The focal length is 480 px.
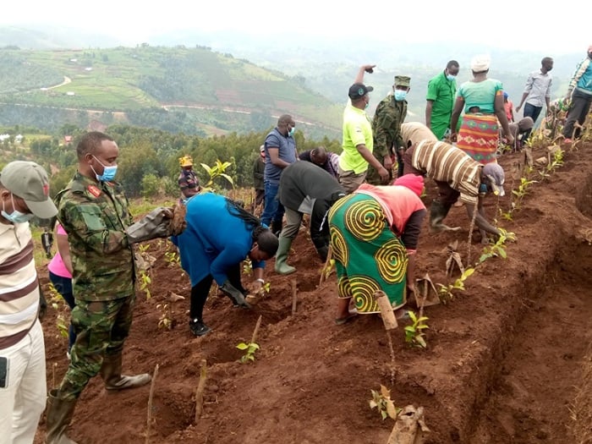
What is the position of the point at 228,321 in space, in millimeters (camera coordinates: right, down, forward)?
(-632, 937, 4504)

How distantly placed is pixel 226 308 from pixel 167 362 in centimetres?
102

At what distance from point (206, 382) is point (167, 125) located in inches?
2998

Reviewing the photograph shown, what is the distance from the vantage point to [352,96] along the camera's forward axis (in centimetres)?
518

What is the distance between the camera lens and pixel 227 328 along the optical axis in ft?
14.4

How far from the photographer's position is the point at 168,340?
4523 mm

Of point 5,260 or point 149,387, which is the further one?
point 149,387

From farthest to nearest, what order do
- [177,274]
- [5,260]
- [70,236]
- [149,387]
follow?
[177,274]
[149,387]
[70,236]
[5,260]

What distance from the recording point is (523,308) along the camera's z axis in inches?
168

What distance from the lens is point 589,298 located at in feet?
15.8

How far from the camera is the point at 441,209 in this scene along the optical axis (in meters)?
5.35

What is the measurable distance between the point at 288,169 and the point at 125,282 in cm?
223

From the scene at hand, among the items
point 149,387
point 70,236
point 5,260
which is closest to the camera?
point 5,260

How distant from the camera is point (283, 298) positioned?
190 inches

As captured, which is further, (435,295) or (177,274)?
(177,274)

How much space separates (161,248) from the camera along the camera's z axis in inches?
303

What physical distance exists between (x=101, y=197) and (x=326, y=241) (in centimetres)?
277

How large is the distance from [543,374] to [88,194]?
3.52 m

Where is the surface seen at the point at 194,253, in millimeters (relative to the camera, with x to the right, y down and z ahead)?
(-836, 259, 3965)

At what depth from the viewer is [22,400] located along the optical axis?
275cm

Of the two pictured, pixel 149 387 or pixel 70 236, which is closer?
pixel 70 236

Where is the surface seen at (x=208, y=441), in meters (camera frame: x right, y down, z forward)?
(-0.52, 1.31, 2.86)

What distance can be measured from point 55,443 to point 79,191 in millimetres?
1625
